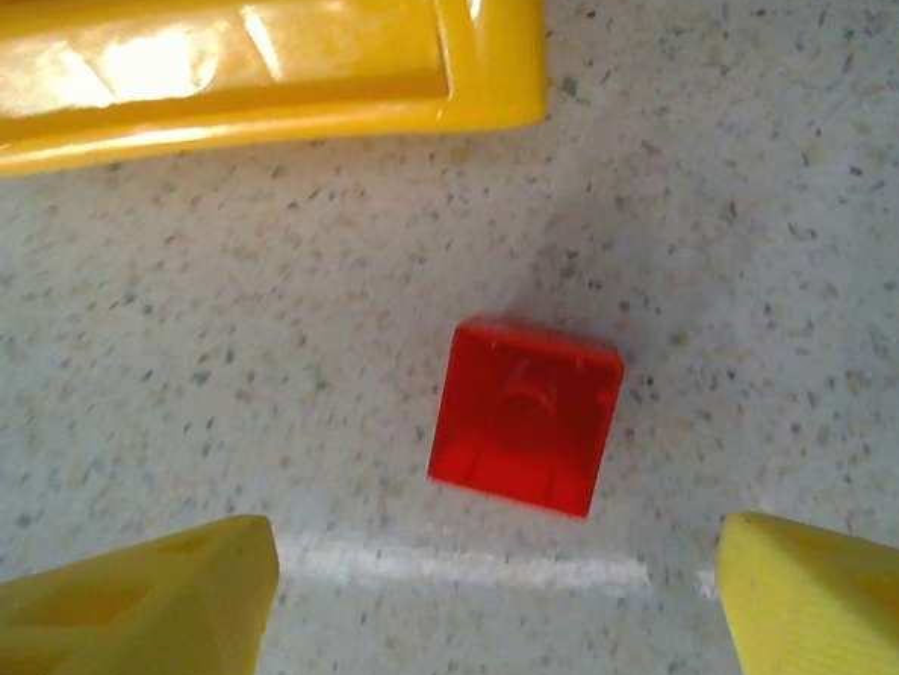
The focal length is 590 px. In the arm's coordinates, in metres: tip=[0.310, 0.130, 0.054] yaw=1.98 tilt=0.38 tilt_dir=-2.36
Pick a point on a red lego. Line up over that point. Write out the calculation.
Red lego: at (530, 398)
Going straight down, the gripper lands at: (512, 490)
Offset right in the image ≈ 0.004 m
Offset up in the image ≈ 0.019 m
Image right, in the arm's axes = (cos(yaw), sin(yaw)) = (cos(1.98), sin(1.98)) = (-0.398, 0.917)
Image up, in the arm's axes = (-sin(yaw), cos(yaw)) = (-0.917, -0.398)
Move = offset right × image right + offset up × image up = 0.004 × (-0.398, 0.917) + 0.019 × (-0.917, -0.398) = (-0.019, -0.004) m
Target = tip + move = (0.310, 0.130) + (-0.019, -0.004) = (0.291, 0.126) m
Distance to move = √((-0.019)² + (-0.004)²) = 0.019 m
Lined up already (within 0.02 m)? 0.019 < 0.02, so yes
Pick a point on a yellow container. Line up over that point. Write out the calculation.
Yellow container: at (132, 58)
Going straight down, the gripper lands at: (512, 490)
Offset right in the image ≈ -0.057 m
Offset up in the image ≈ 0.078 m
Image right, in the arm's axes = (cos(yaw), sin(yaw)) = (cos(1.98), sin(1.98)) = (-0.398, 0.917)
Image up, in the arm's axes = (-sin(yaw), cos(yaw)) = (-0.917, -0.398)
Move = offset right × image right + offset up × image up = -0.057 × (-0.398, 0.917) + 0.078 × (-0.917, -0.398) = (-0.049, -0.083) m
Target = tip + move = (0.310, 0.130) + (-0.049, -0.083) = (0.261, 0.047) m
Distance to move = √((-0.049)² + (-0.083)²) = 0.096 m
Lined up already (within 0.02 m)? 0.096 ≥ 0.02, so no
